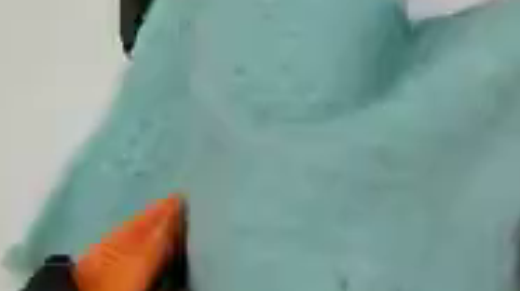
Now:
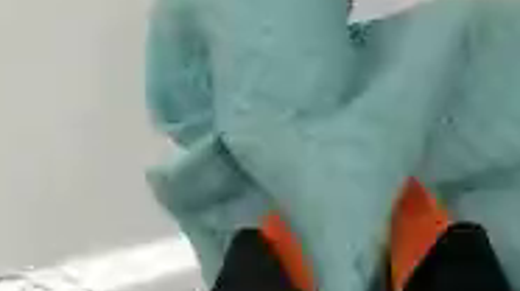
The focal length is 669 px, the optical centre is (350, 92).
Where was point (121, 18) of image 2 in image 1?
out of view
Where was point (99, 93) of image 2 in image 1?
out of view
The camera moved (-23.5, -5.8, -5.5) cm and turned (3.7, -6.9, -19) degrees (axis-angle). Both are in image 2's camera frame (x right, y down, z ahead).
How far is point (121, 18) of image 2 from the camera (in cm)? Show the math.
Match in image 1: out of view, so can't triangulate
Estimated depth: about 32.9 cm
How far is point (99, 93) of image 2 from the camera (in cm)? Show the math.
Match in image 1: out of view, so can't triangulate
Estimated depth: about 31.4 cm
